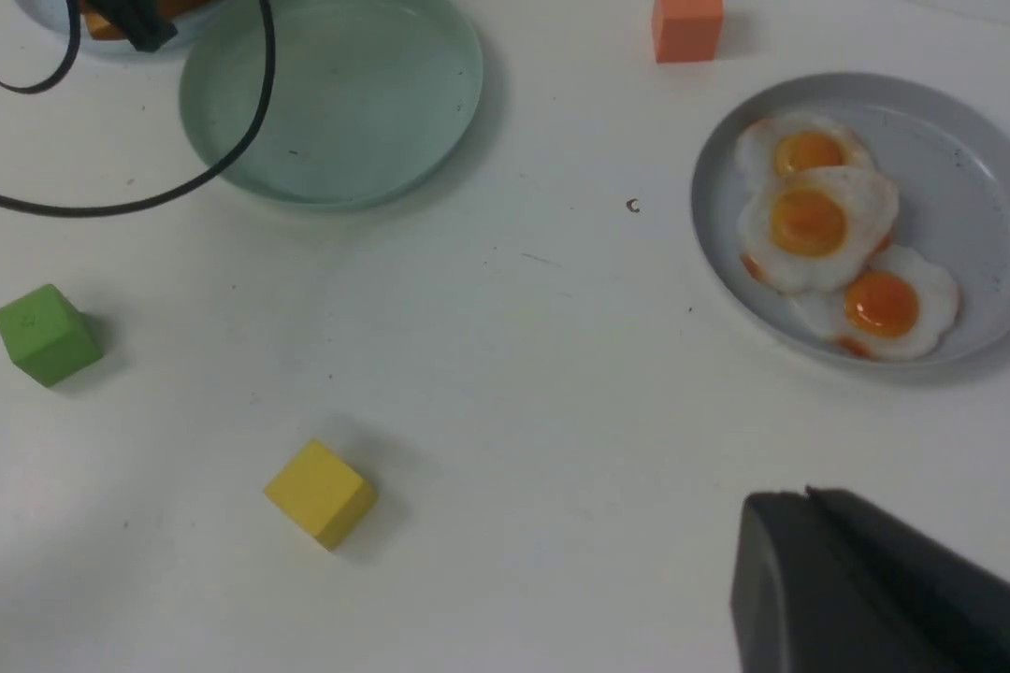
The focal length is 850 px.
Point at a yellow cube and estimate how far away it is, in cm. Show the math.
Location: (317, 489)
Opposite edges: (288, 464), (355, 523)
Apparent size = √((355 − 288)² + (523 − 464)²) = 89 px
Real size ≈ 4.4 cm
Depth = focal length × real size ÷ apparent size = 850 × 4.4 ÷ 89 = 42.0 cm
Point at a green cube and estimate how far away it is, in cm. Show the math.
Location: (51, 347)
Opposite edges: (25, 295), (67, 376)
Apparent size = √((67 − 25)² + (376 − 295)²) = 91 px
Real size ≈ 4.8 cm
Depth = focal length × real size ÷ apparent size = 850 × 4.8 ÷ 91 = 44.8 cm
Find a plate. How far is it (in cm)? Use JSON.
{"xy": [957, 166], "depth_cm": 48.7}
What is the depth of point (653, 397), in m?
0.44
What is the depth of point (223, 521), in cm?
43.0
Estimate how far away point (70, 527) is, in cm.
43.4
